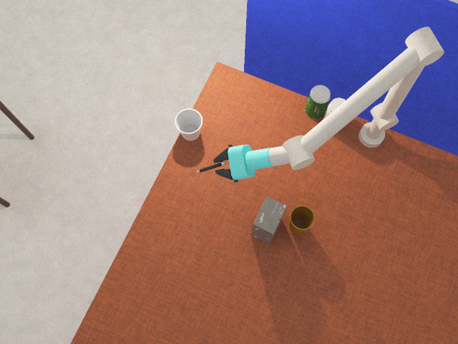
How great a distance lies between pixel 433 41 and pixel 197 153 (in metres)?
0.805

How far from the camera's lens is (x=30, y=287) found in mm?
2400

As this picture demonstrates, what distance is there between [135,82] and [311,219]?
1.627m

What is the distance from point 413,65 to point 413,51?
1.26 inches

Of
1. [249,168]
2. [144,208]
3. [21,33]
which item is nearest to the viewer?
[249,168]

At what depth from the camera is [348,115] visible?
1171 mm

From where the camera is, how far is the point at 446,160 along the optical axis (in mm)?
1622

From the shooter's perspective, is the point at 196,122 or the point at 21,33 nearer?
the point at 196,122

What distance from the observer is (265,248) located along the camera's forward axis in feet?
5.025

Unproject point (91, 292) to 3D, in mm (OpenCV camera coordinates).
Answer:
(-665, 579, 2392)

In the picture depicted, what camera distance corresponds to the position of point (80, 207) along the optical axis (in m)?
2.529

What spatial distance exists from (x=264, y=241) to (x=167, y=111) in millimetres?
1371

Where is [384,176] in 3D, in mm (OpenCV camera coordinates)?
(504, 15, 1605)

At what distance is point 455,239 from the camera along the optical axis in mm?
1538

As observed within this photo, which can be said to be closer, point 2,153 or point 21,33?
point 2,153

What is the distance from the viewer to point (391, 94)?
133.9cm

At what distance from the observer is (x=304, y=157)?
1197 mm
